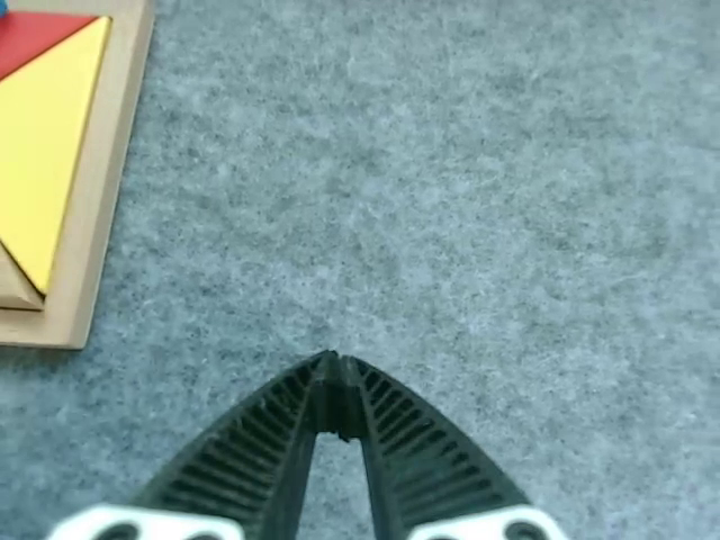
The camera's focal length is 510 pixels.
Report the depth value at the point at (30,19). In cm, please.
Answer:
16.6 cm
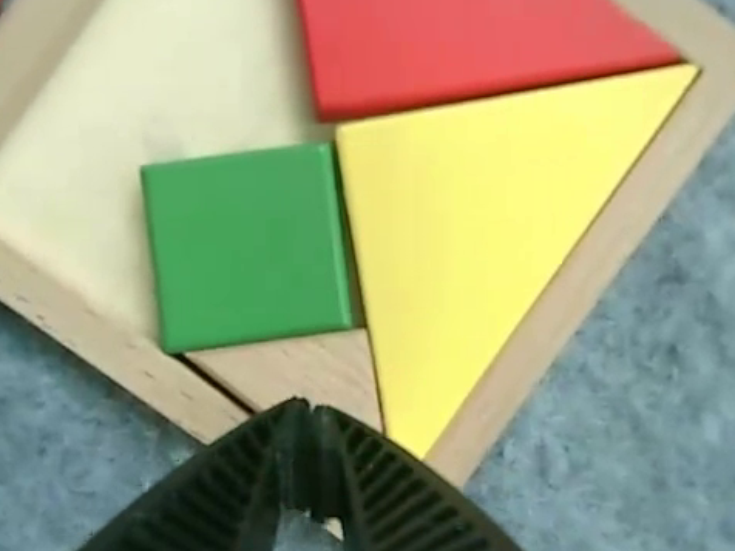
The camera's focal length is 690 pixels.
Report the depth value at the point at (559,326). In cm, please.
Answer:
13.0 cm
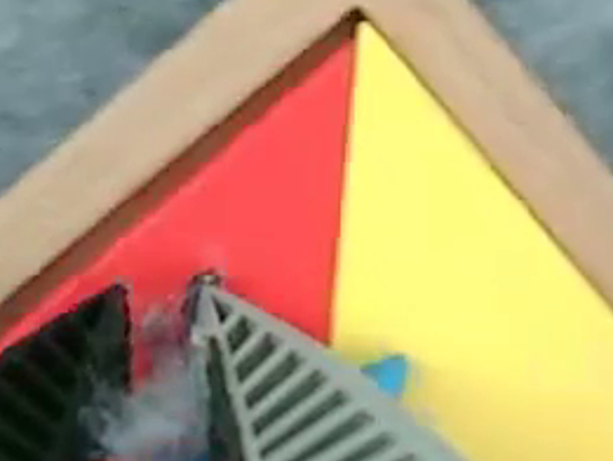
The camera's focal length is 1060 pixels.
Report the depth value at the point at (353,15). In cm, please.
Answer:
11.9 cm
